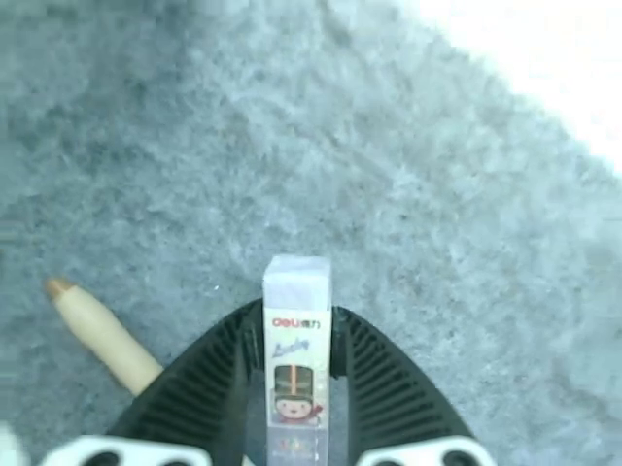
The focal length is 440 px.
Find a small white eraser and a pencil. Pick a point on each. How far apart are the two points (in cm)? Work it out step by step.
Small white eraser: at (296, 341), depth ≈ 11.0 cm
Pencil: at (102, 334), depth ≈ 12.5 cm
Gap across the image ≈ 5.6 cm
Depth gap = 12.5 − 11.0 = 1.5 cm
Distance = √(gap across the image² + depth gap²) = √(5.6² + 1.5²) = 5.8 cm
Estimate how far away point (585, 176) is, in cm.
13.1
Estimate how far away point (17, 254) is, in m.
0.126
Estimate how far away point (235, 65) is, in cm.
11.9
